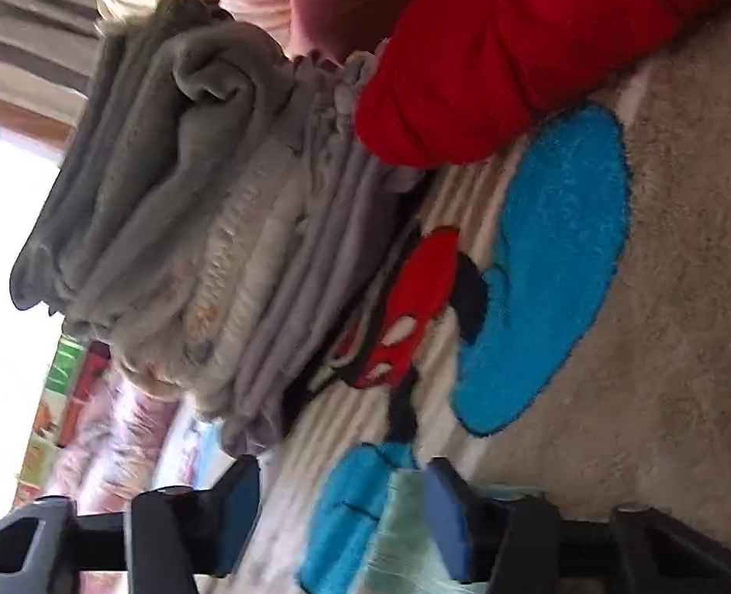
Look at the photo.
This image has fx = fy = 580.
Q: Let me know the depth of pixel (657,429). Report lengths in centimetres. Round it. Tell me briefly.
A: 10 cm from the camera.
Q: Pixel (106,312) vs pixel (720,567), which is nearer the lens? Tell me briefly.
A: Pretty sure it's pixel (720,567).
Q: the depth at pixel (571,540)? Report lengths in centimetres. Round it. Tell me briefly.
A: It's roughly 8 cm from the lens.
Q: If you stretched a string from pixel (532,81) straight to pixel (106,312), how long would it be? Report lengths in centimetres. Round it. Tell me briefly.
A: roughly 28 cm
Q: What's the difference between how far pixel (532,81) is and how far pixel (110,554) is from the camera? Report lengths in centimetres. Round it. Tell me briefly.
A: 8 cm behind.
